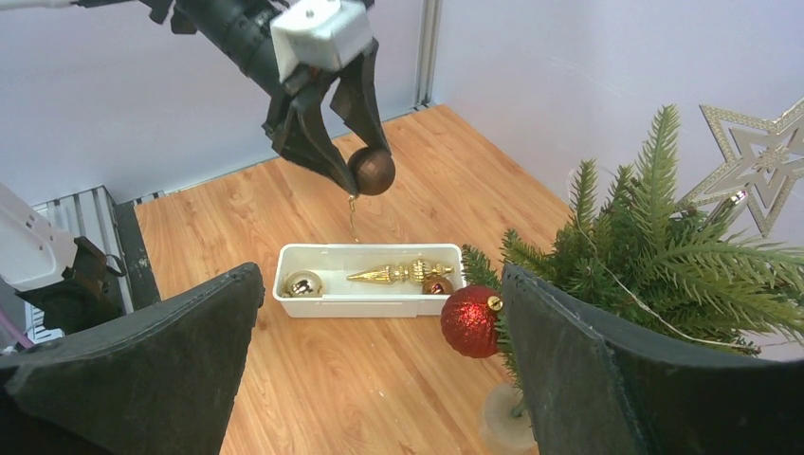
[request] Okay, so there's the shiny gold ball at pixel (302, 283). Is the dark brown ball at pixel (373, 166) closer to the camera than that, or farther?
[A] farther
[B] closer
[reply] B
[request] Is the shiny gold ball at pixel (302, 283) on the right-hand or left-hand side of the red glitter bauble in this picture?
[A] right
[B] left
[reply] B
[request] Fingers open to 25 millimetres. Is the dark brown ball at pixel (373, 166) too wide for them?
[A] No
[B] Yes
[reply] B
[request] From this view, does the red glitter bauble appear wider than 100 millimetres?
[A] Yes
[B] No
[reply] B
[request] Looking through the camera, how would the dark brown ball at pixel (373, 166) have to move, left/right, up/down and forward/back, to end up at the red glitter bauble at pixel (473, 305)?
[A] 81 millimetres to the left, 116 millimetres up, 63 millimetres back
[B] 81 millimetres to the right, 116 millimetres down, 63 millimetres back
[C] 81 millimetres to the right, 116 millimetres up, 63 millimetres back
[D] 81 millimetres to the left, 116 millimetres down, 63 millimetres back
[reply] B
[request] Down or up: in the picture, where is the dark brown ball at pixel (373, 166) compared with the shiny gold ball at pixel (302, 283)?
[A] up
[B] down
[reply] A
